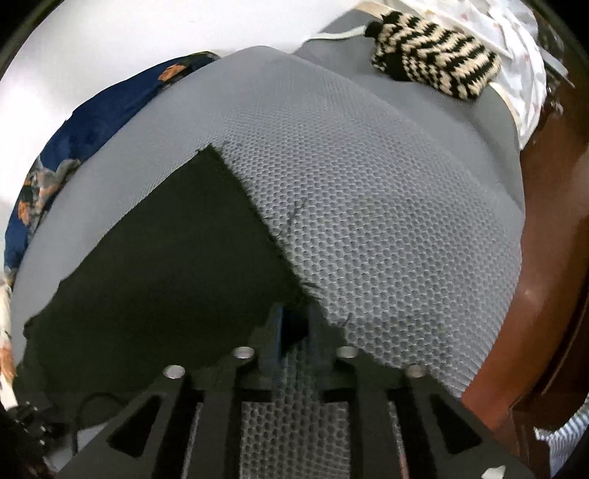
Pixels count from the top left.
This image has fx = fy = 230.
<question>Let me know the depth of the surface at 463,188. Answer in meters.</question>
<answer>0.136 meters</answer>
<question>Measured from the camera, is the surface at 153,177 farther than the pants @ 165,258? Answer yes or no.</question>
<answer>yes</answer>
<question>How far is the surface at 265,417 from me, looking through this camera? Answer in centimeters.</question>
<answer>10.7 centimeters</answer>
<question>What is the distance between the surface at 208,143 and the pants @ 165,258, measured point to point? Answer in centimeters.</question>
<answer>12.5 centimeters</answer>
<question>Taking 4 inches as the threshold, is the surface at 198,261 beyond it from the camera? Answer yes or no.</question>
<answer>yes</answer>
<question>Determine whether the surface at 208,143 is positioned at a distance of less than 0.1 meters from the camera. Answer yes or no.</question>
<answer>no</answer>
